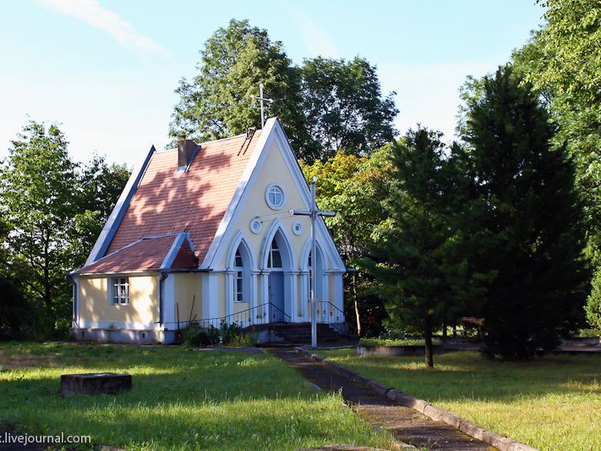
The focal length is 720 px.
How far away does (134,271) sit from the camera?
1051 inches

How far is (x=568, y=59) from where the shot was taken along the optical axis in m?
18.9

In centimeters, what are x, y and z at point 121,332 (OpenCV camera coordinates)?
(-694, 412, 2768)

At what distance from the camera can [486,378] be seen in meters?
14.6

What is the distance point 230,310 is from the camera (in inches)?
1068

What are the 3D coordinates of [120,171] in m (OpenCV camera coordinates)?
(-11.45, -3.44, 45.47)

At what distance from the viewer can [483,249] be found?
16.5 m

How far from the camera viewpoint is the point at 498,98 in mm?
18715

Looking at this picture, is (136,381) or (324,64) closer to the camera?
(136,381)

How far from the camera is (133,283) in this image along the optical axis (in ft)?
89.8

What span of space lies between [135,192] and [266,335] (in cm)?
976

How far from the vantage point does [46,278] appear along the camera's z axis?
36712 millimetres

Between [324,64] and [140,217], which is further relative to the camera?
[324,64]

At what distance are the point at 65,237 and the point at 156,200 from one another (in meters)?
7.86

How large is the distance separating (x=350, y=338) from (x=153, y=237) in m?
9.08

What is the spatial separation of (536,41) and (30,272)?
26003 millimetres

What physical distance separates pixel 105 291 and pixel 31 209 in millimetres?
9923

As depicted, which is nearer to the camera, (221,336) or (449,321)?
(449,321)

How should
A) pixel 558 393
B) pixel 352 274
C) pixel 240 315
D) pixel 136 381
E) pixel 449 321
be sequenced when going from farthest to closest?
pixel 352 274 → pixel 240 315 → pixel 449 321 → pixel 136 381 → pixel 558 393

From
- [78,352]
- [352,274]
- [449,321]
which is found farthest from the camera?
[352,274]

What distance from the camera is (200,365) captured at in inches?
701

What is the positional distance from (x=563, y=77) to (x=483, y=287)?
266 inches

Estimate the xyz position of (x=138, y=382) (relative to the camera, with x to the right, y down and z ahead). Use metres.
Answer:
(-3.11, 3.01, 13.71)
